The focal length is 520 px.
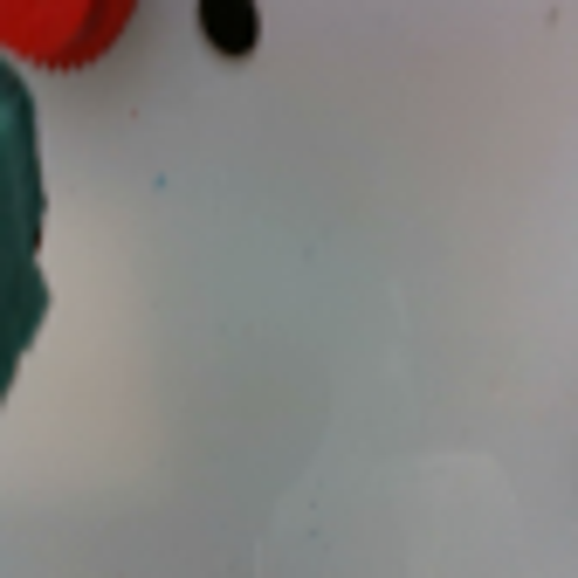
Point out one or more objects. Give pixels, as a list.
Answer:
- red gear (51, 30)

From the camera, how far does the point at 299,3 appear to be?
0.228m
